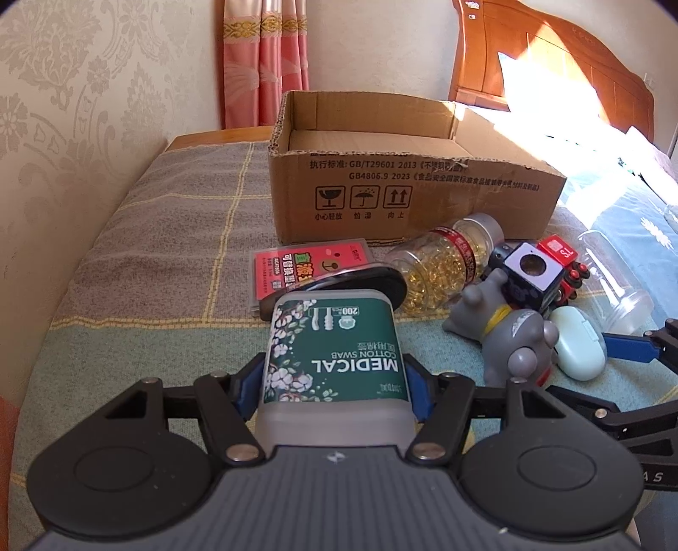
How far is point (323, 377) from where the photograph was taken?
11.8cm

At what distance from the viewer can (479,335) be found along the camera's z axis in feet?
0.551

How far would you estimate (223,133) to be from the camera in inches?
16.64

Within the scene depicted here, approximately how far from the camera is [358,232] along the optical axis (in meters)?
0.236

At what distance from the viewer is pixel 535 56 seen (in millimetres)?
969

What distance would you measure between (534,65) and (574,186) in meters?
0.874

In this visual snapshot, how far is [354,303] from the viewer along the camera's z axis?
0.144 meters

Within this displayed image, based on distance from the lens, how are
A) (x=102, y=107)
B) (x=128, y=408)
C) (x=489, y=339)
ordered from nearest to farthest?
(x=128, y=408)
(x=489, y=339)
(x=102, y=107)

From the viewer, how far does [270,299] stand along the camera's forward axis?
0.179 m

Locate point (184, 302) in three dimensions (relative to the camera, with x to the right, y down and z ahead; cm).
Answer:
(-10.3, 1.2, 19.9)

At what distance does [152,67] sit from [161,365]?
1.395 feet

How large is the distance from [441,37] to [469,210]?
1418mm

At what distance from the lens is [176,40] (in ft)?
1.206

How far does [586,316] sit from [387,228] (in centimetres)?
17.0

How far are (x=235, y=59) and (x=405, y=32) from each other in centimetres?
88.0

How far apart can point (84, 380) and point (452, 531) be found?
21.0 cm

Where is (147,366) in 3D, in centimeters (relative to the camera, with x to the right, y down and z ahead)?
(-11.4, 4.9, 16.2)

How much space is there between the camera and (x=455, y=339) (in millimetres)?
189

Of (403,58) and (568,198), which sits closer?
(568,198)

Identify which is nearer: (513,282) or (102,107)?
(513,282)

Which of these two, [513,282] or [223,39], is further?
[223,39]

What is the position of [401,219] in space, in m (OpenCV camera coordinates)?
(0.049, -0.049, 0.231)

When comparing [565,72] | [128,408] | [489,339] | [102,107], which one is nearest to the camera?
[128,408]
